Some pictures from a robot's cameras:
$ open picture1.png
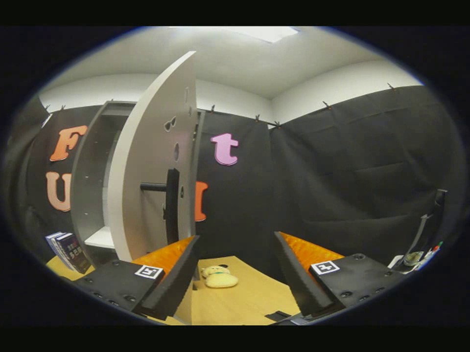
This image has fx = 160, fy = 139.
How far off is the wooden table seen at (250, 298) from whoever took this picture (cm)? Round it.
~48 cm.
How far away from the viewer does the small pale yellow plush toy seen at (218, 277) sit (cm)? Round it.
~62 cm.
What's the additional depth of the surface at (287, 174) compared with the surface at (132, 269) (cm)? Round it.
~109 cm.
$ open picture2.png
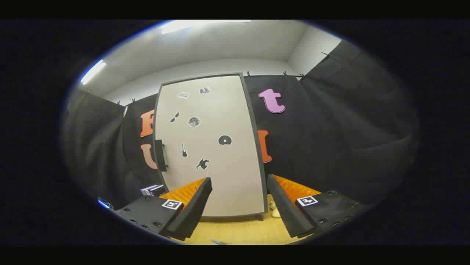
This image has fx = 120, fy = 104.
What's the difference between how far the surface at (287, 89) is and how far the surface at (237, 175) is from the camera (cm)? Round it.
~61 cm.
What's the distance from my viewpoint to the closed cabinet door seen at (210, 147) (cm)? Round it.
~42 cm.
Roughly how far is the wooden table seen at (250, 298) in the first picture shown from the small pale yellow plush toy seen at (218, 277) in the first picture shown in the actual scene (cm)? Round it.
~20 cm.
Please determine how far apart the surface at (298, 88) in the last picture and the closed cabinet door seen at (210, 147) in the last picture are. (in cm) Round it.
~112 cm.
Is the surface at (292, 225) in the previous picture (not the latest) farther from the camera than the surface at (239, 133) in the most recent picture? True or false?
True.
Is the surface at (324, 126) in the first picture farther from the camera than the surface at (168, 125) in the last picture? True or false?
True.
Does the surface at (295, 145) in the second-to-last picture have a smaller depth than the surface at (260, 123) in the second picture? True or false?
False.
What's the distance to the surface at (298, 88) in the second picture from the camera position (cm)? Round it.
~102 cm.
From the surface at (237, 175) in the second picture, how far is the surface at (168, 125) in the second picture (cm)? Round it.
~35 cm.
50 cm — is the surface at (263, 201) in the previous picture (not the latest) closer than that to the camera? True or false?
False.
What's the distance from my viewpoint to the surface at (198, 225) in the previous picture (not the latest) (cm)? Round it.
~94 cm.
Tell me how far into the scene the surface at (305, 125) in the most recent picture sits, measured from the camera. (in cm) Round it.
~98 cm.
